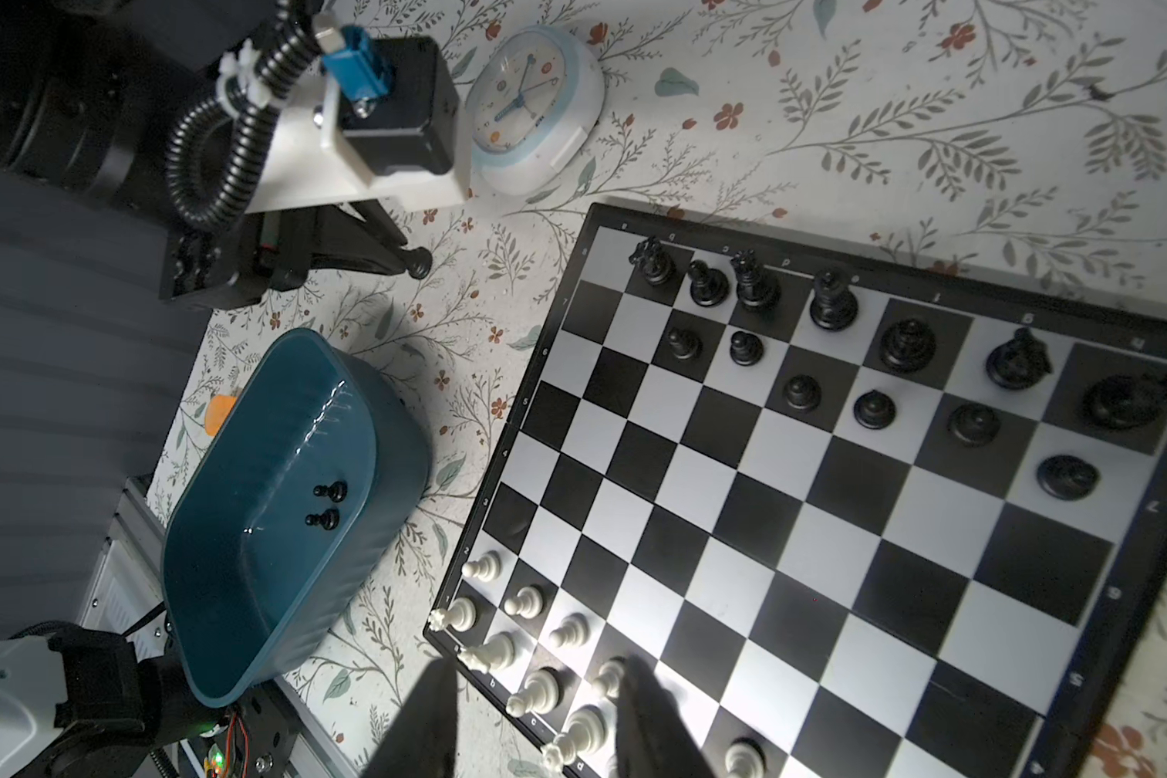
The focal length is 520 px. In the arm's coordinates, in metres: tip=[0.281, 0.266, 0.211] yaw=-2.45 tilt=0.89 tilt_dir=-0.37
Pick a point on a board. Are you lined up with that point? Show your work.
Board: at (889, 502)
Going straight down, the gripper lands at: (734, 600)
Error right in the picture ≈ 0.068 m
Error up in the picture ≈ 0.038 m
Picture right, in the arm's axes = (cos(yaw), sin(yaw)) = (cos(-2.45), sin(-2.45)) = (-0.770, -0.638)
Picture up, in the arm's axes = (-sin(yaw), cos(yaw)) = (0.638, -0.770)
Move = error right × picture right + error up × picture up = 0.068 × (-0.770, -0.638) + 0.038 × (0.638, -0.770) = (-0.028, -0.073) m
Target = tip + move = (0.281, 0.266) + (-0.028, -0.073) = (0.253, 0.193) m
Length of the move = √((-0.028)² + (-0.073)²) = 0.078 m
Lined up (within 0.02 m)? 0.078 ≥ 0.02, so no
